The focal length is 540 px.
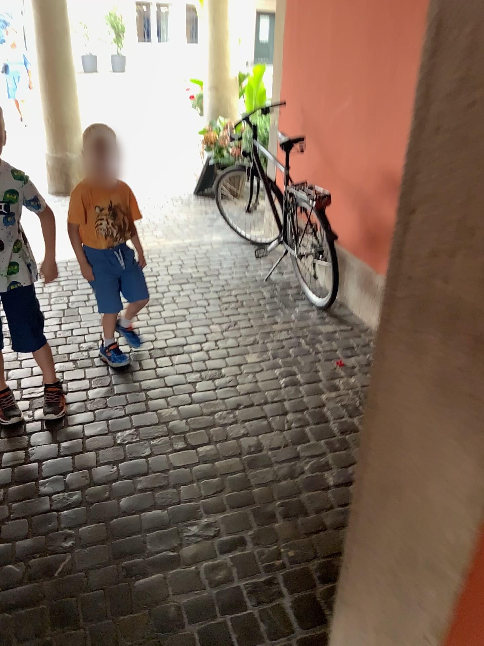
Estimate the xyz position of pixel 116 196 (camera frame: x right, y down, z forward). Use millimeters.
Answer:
(-566, -539, 2422)

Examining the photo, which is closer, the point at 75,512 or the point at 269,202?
the point at 75,512

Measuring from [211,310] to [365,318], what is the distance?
937 millimetres

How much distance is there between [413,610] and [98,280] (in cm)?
217

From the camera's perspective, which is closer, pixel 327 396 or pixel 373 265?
pixel 327 396

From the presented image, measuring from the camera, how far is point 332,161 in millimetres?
3404

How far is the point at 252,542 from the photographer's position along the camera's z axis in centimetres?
179

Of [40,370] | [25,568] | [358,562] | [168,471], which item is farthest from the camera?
[40,370]

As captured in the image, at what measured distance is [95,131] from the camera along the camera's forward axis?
2217 millimetres

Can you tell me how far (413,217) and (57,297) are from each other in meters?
3.22

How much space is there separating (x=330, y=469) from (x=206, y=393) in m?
0.71

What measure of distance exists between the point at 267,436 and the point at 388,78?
6.30 feet

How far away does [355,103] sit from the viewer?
307 cm

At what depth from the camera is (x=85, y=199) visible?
2357 mm

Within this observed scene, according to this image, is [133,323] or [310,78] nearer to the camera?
[133,323]

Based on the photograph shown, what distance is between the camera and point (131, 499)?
193 centimetres

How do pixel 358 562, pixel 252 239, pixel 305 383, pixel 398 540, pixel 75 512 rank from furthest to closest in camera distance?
pixel 252 239 → pixel 305 383 → pixel 75 512 → pixel 358 562 → pixel 398 540

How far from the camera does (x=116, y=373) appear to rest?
266cm

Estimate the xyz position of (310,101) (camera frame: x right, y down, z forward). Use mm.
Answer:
(465, -1446, 3602)

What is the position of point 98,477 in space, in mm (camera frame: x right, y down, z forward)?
(-539, 608, 2023)

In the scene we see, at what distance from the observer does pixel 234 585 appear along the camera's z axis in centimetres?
164

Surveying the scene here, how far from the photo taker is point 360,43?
2949mm

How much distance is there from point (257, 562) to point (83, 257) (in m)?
1.54
